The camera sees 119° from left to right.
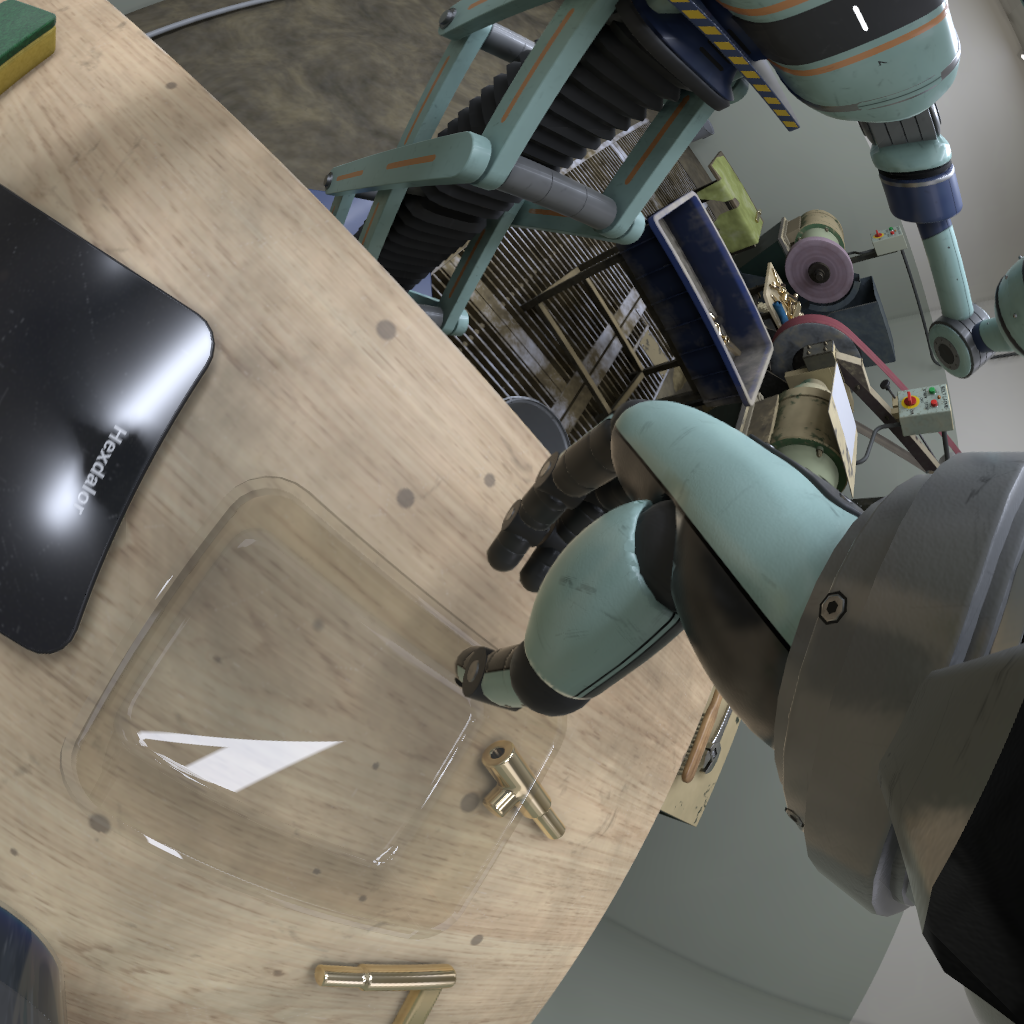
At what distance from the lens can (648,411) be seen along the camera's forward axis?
0.117m

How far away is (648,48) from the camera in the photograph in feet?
0.901

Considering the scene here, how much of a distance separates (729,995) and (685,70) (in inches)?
83.93

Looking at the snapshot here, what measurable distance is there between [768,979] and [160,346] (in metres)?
2.230

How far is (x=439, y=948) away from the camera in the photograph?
248 millimetres

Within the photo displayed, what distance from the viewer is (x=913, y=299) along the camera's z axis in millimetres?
2549

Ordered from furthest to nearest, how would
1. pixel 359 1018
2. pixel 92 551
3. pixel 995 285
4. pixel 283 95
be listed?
pixel 995 285
pixel 283 95
pixel 359 1018
pixel 92 551

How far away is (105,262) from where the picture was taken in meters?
0.151

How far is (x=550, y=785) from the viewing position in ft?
1.048

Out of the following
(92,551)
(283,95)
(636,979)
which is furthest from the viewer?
(283,95)

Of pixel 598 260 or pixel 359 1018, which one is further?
pixel 598 260

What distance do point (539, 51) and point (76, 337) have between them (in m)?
0.444

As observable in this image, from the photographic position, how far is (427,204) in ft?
1.944

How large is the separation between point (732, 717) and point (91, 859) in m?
1.005

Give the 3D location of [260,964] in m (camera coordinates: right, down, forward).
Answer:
(-0.149, 0.268, 0.174)

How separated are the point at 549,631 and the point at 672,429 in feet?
0.168

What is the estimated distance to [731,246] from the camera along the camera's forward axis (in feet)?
6.642

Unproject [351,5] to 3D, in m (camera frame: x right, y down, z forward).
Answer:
(-0.633, -1.998, 1.117)

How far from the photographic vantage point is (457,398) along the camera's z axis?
0.292 meters

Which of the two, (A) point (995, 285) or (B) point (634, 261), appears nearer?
(B) point (634, 261)

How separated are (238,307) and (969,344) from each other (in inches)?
31.58

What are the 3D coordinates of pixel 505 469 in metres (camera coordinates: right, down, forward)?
(-0.004, -0.027, 0.312)

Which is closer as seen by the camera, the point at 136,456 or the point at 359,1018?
the point at 136,456
